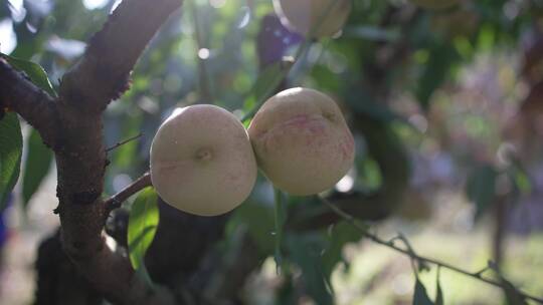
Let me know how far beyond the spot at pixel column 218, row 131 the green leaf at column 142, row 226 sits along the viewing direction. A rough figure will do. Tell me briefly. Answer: Estimated 10cm.
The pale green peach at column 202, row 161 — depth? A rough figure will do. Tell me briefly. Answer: Close to 55cm.
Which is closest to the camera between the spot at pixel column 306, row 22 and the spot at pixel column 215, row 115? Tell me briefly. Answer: The spot at pixel column 215, row 115, by the look of it.
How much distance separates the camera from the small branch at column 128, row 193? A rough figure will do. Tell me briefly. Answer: 57cm, roughly.
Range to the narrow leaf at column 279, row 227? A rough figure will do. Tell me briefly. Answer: 62cm from the camera.
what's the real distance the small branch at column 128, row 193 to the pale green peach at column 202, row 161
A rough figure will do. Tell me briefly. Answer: It comes to 5cm.
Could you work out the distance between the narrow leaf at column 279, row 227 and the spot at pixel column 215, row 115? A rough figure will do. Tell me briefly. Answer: Just about 11cm.
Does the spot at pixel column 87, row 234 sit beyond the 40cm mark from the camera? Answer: yes
